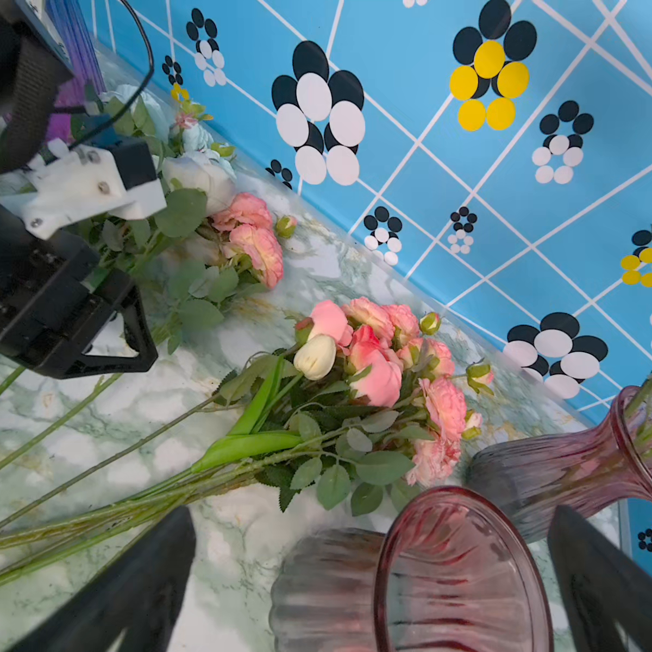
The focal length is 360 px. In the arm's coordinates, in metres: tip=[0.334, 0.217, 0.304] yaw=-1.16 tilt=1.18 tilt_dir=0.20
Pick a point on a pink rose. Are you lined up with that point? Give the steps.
Pink rose: pixel (445, 399)
Spot straight below the gripper: (210, 591)
Gap right in the picture ≈ 0.179 m
Gap up in the picture ≈ 0.152 m
Picture right, in the arm's axes = (cos(yaw), sin(yaw)) = (cos(-1.16), sin(-1.16)) = (0.399, -0.917)
Picture up, in the arm's axes = (-sin(yaw), cos(yaw)) = (0.917, 0.399)
Move = gap right × picture right + gap up × picture up = 0.179 × (0.399, -0.917) + 0.152 × (0.917, 0.399) = (0.211, -0.103) m
New position = tip + move = (0.334, 0.217) + (0.211, -0.103) = (0.545, 0.114) m
Distance to move = √(0.211² + (-0.103)²) = 0.235 m
Lined up (within 0.02 m)? 0.235 ≥ 0.02, so no
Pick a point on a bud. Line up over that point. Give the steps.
Bud: pixel (430, 322)
Spot straight below the gripper: (210, 591)
Gap right in the picture ≈ 0.207 m
Gap up in the picture ≈ 0.285 m
Picture right, in the arm's axes = (cos(yaw), sin(yaw)) = (cos(-1.16), sin(-1.16)) = (0.399, -0.917)
Picture up, in the arm's axes = (-sin(yaw), cos(yaw)) = (0.917, 0.399)
Move = gap right × picture right + gap up × picture up = 0.207 × (0.399, -0.917) + 0.285 × (0.917, 0.399) = (0.344, -0.076) m
New position = tip + move = (0.334, 0.217) + (0.344, -0.076) = (0.678, 0.141) m
Distance to move = √(0.344² + (-0.076)²) = 0.352 m
Already lined up (within 0.02 m)? 0.352 ≥ 0.02, so no
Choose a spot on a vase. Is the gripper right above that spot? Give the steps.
Vase: pixel (582, 469)
Spot straight below the gripper: (210, 591)
Gap right in the picture ≈ 0.282 m
Gap up in the picture ≈ 0.087 m
Picture right, in the arm's axes = (cos(yaw), sin(yaw)) = (cos(-1.16), sin(-1.16)) = (0.399, -0.917)
Picture up, in the arm's axes = (-sin(yaw), cos(yaw)) = (0.917, 0.399)
Move = gap right × picture right + gap up × picture up = 0.282 × (0.399, -0.917) + 0.087 × (0.917, 0.399) = (0.192, -0.224) m
New position = tip + move = (0.334, 0.217) + (0.192, -0.224) = (0.526, -0.007) m
Distance to move = √(0.192² + (-0.224)²) = 0.295 m
Lined up (within 0.02 m)? 0.295 ≥ 0.02, so no
